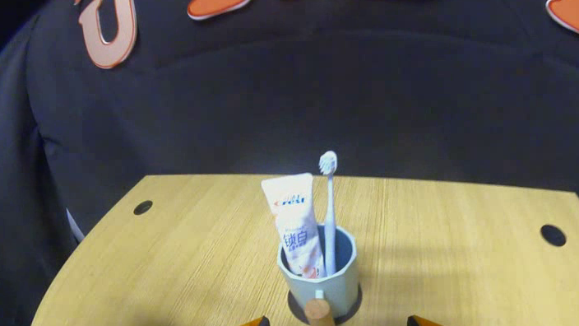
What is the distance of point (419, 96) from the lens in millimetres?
338

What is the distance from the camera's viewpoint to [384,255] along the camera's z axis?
0.327 m

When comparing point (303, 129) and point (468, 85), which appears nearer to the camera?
point (468, 85)

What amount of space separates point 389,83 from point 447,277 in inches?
12.27

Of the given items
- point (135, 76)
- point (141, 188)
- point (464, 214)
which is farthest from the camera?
point (141, 188)

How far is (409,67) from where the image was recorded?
31.3 cm

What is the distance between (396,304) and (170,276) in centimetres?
35.7

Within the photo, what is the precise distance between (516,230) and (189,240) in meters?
0.575

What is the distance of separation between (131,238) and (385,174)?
22.13 inches

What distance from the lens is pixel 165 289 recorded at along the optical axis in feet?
1.152

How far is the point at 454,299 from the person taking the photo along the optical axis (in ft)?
0.761

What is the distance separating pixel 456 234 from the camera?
326 mm

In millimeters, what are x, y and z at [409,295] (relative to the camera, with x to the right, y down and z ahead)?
(144, 179, 258)

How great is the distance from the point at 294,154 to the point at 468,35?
375mm

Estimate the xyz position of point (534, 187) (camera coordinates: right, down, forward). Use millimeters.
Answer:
(467, 24, 348)

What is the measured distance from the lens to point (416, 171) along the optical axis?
0.445 metres

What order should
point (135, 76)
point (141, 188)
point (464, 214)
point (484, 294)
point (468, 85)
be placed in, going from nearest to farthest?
1. point (484, 294)
2. point (468, 85)
3. point (464, 214)
4. point (135, 76)
5. point (141, 188)

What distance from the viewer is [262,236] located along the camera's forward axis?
0.419 metres

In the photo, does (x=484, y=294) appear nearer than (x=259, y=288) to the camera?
Yes

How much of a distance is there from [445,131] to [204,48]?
1.349ft

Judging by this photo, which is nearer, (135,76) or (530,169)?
(530,169)

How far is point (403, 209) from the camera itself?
15.77 inches

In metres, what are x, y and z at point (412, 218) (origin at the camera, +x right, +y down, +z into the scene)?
(0.195, 0.096, 0.378)
